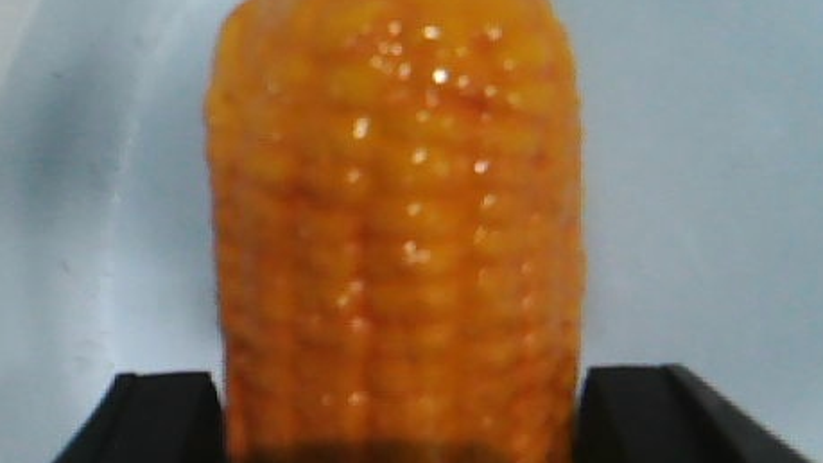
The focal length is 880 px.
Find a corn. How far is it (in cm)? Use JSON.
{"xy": [393, 110], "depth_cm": 8.8}
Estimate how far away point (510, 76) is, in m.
0.091
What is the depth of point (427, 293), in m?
0.091
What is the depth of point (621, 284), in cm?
13.4
